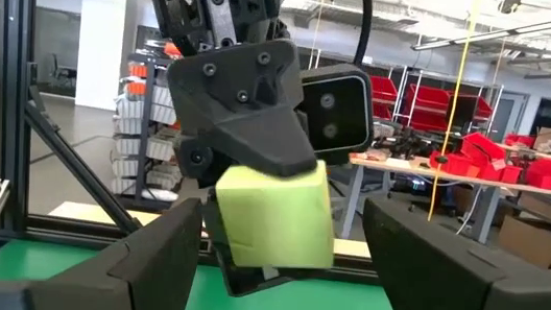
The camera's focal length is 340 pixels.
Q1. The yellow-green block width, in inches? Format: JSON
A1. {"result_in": 1.2}

